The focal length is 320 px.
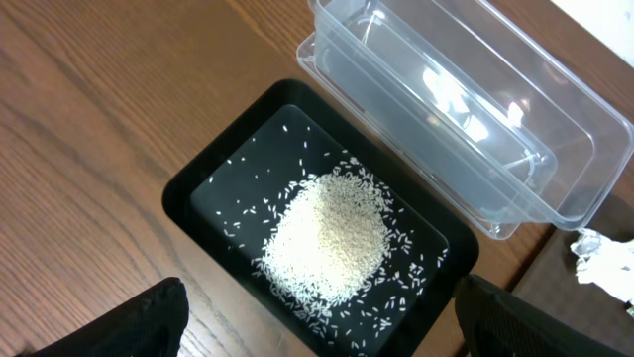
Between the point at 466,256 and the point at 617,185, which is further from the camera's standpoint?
the point at 617,185

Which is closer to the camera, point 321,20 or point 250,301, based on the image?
point 321,20

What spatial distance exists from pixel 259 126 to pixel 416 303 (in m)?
0.254

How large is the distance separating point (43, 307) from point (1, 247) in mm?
72

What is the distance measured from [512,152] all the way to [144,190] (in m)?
0.421

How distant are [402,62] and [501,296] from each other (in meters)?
0.373

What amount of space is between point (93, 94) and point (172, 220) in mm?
171

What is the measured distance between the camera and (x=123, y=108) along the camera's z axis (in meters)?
0.349

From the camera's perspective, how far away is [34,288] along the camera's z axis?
0.300 metres

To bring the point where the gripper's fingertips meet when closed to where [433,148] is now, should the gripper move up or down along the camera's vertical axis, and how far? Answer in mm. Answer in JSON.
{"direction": "up", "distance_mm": 65}

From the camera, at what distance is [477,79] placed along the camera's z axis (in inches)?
15.05

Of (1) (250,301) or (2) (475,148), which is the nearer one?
(2) (475,148)

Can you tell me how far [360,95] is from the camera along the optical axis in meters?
0.362

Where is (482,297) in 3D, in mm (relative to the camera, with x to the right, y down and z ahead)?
(41, 30, 81)

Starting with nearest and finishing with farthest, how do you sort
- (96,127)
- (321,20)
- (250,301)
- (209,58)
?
(321,20)
(250,301)
(96,127)
(209,58)

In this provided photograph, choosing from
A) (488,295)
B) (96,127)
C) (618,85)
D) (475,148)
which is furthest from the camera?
(618,85)

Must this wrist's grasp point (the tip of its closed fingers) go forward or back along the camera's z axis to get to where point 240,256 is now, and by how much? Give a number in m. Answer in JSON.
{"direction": "forward", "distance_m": 0.230}

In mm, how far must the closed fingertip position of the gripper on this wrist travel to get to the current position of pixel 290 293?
243

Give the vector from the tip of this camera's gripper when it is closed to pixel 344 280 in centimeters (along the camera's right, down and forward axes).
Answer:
(2.6, 7.0, 23.7)

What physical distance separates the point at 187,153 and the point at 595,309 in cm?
48.5

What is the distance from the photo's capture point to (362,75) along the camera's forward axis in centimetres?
32.3

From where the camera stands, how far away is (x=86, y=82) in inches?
13.80

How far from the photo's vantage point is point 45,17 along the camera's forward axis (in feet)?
1.189

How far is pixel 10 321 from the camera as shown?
0.292 meters

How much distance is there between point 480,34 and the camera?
0.338 m

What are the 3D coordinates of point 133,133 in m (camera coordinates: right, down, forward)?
(-0.201, -0.049, 0.344)

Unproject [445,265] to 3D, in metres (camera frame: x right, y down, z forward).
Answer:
(0.136, 0.093, 0.348)
